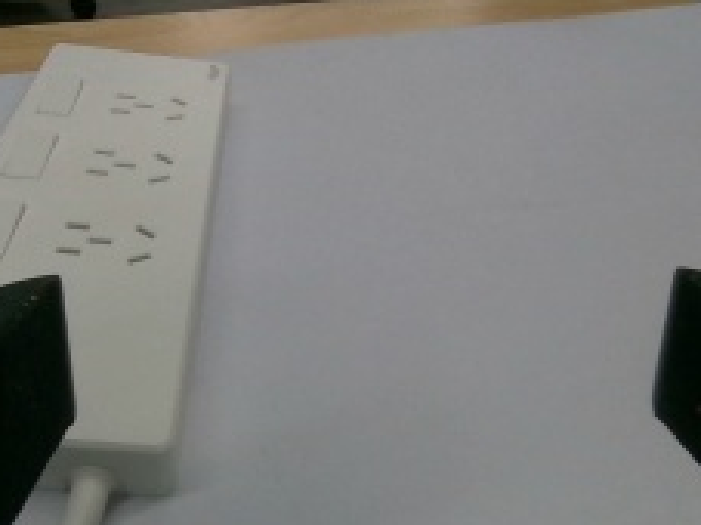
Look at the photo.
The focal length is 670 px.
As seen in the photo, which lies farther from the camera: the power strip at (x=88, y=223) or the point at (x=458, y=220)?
point at (x=458, y=220)
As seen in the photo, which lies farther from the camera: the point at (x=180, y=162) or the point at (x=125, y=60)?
point at (x=125, y=60)
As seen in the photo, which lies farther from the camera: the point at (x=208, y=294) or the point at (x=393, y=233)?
point at (x=393, y=233)
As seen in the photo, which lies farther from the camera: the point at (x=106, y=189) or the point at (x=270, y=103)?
point at (x=270, y=103)
